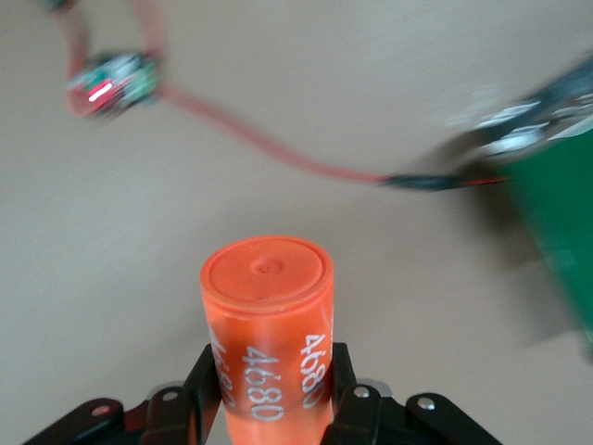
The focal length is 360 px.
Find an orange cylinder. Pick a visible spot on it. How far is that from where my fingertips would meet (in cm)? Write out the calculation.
Where the fingertips would meet: at (276, 362), depth ~ 16.4 cm
Orange cylinder: at (266, 285), depth ~ 11.6 cm
Forward = object depth - fingertip depth = 11.6 - 16.4 = -4.8 cm
Right of the fingertips ~ 0.0 cm
Down from the fingertips ~ -4.3 cm
Distance = sqrt(forward**2 + right**2 + down**2) = sqrt((-4.8)**2 + 0.0**2 + (-4.3)**2) = 6.4 cm
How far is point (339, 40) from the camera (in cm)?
25.8
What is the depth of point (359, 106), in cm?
26.7
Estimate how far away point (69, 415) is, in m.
0.10
